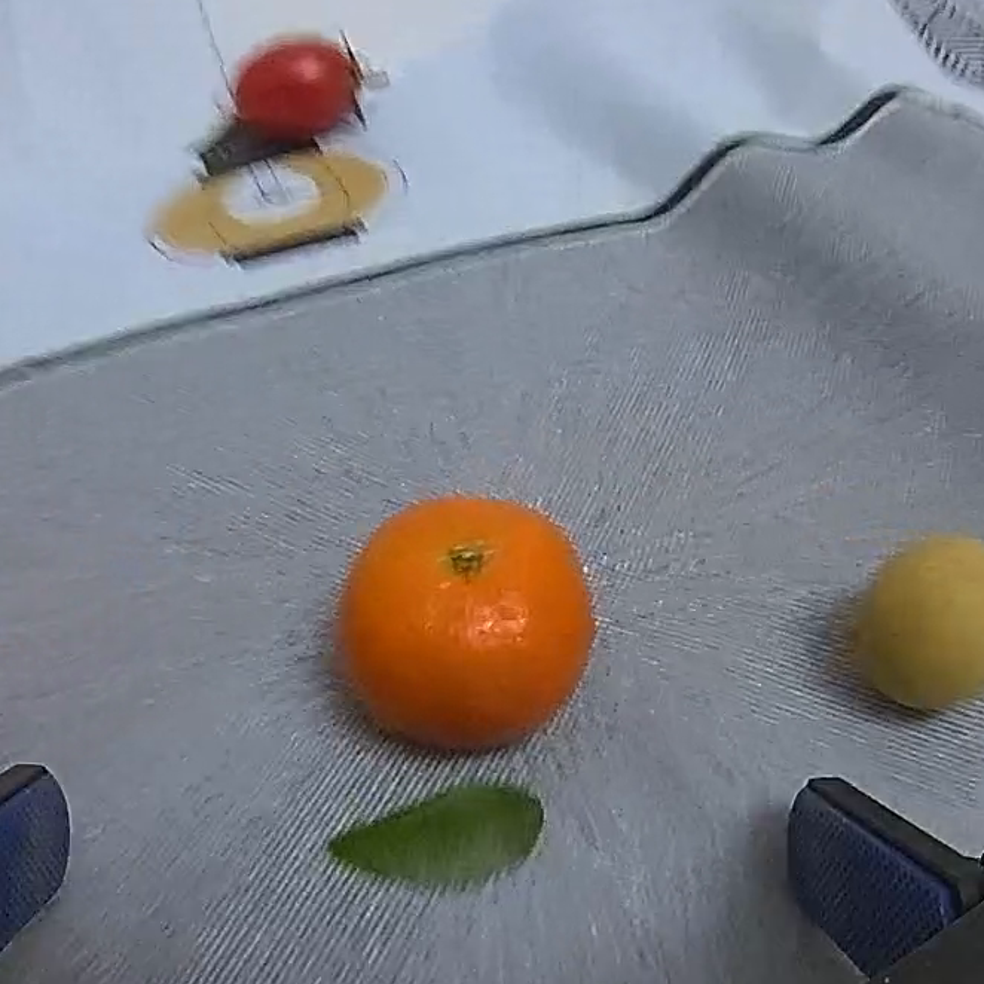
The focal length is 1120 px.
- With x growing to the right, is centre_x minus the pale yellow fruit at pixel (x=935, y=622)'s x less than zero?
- Yes
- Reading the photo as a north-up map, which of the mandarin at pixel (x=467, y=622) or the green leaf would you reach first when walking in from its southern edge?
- The green leaf
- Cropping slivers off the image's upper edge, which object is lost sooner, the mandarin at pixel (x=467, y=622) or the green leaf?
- The mandarin
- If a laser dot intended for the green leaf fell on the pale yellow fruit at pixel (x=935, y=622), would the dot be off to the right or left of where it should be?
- Right
